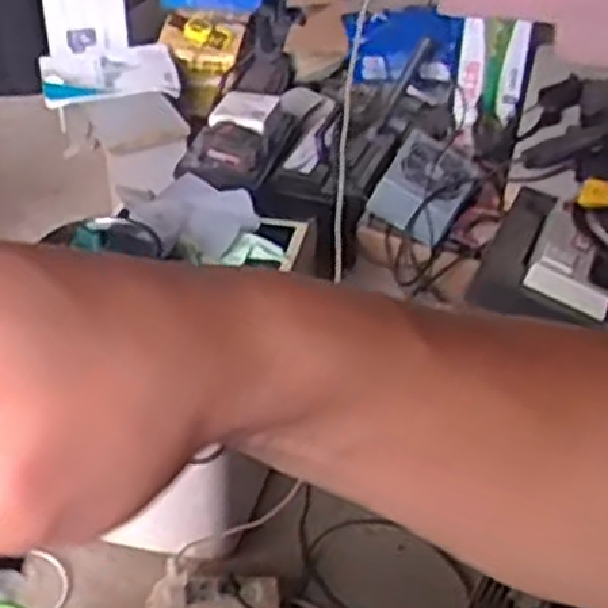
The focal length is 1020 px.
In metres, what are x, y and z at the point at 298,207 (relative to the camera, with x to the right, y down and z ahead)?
(-0.013, -0.172, 1.844)

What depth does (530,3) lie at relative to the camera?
2.379 feet

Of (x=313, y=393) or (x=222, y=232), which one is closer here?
(x=313, y=393)

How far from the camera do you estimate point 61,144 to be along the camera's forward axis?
2064 millimetres

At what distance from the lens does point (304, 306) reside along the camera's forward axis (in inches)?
9.20

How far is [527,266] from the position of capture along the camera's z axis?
4.762 ft

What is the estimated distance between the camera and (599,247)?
143.0cm

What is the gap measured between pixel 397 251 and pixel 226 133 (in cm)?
36.6

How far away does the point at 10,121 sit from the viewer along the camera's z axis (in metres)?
2.20

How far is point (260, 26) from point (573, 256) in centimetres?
101.8

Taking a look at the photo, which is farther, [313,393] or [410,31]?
[410,31]

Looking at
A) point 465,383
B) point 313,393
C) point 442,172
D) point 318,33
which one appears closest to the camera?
point 313,393

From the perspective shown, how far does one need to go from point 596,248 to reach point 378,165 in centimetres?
62.4

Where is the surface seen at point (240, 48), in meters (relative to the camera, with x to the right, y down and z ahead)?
(-0.139, -0.543, 2.177)

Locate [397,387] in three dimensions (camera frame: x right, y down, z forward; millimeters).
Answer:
(22, 20, 252)

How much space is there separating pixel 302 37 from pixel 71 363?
2.11m

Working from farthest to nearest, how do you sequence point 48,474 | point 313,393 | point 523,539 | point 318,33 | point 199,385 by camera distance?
point 318,33, point 523,539, point 313,393, point 199,385, point 48,474

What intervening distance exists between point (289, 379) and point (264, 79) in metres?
2.10

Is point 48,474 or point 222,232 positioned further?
point 222,232

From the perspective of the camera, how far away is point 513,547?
31.2cm

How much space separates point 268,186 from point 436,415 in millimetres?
1584

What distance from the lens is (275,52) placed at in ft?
7.29

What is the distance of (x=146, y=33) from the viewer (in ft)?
7.44
